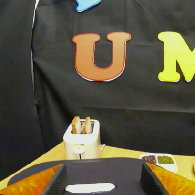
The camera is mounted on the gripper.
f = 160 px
farther from viewpoint pixel (46, 111) vs the toaster at (82, 140): pixel (46, 111)
more remote of pixel (110, 58) and the small dish at (158, 160): pixel (110, 58)
spatial distance pixel (46, 111) to the small dish at (158, 160): 68.5 centimeters
camera range to pixel (59, 101): 85.2 centimeters
pixel (43, 107) depth from viewpoint: 89.3 centimeters
camera range to pixel (78, 107): 80.6 centimeters
pixel (191, 167) depth value: 44.7 centimeters
